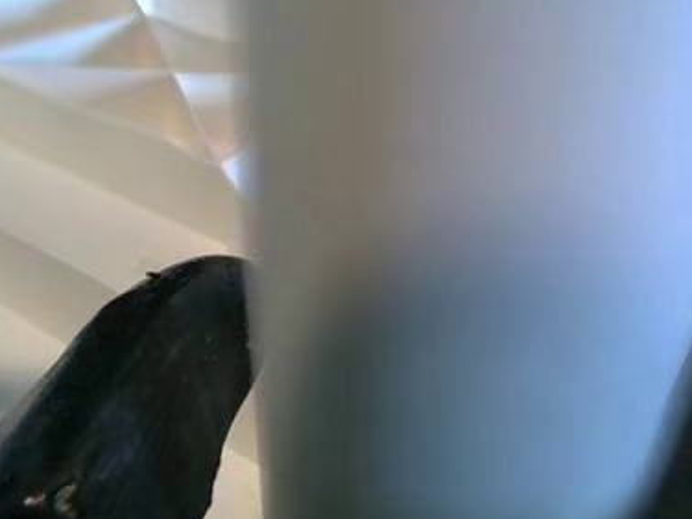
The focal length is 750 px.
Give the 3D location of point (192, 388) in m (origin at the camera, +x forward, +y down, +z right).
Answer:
(0.081, 0.013, -0.016)

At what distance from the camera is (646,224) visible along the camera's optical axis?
0.210ft

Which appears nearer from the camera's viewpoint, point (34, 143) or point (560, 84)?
point (560, 84)

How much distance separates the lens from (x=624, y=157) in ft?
0.192

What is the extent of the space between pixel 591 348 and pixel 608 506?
20 mm

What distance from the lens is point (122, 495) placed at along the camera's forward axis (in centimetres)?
6.6

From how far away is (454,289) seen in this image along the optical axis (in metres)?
0.060

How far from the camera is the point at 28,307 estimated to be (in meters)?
0.212

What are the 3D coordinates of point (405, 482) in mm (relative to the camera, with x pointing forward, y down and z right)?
(69, 20, 6)

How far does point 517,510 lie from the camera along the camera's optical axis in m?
0.069

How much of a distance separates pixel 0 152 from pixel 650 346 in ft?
0.926

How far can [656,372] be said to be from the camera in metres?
0.075

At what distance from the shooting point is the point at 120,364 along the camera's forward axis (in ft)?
0.239

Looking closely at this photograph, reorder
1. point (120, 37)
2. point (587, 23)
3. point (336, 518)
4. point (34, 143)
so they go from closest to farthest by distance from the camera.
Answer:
point (587, 23)
point (336, 518)
point (34, 143)
point (120, 37)

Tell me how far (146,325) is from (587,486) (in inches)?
1.82

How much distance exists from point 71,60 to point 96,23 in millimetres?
57

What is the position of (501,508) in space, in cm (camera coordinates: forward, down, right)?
(6.8, 2.3, 1.4)

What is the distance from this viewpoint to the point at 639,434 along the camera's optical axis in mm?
76

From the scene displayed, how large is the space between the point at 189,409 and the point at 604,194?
0.045 meters

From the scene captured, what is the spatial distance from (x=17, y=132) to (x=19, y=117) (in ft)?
0.043

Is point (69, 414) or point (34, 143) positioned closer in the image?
point (69, 414)

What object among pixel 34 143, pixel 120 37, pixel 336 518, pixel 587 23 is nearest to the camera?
pixel 587 23

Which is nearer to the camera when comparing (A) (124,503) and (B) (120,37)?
(A) (124,503)
